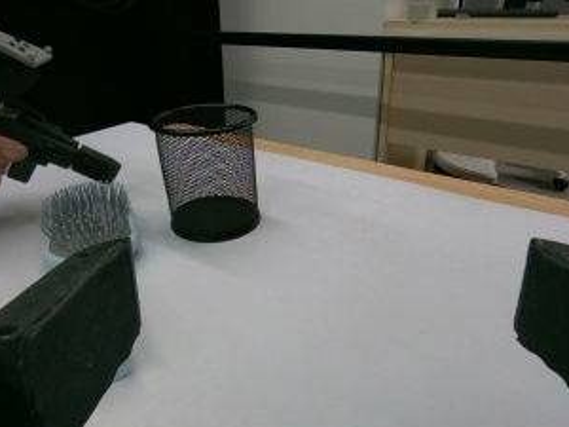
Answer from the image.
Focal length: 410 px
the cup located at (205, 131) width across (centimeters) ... 7.5
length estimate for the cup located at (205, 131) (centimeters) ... 12.6
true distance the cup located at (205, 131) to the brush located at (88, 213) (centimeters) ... 12.1
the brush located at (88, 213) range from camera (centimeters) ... 33.3
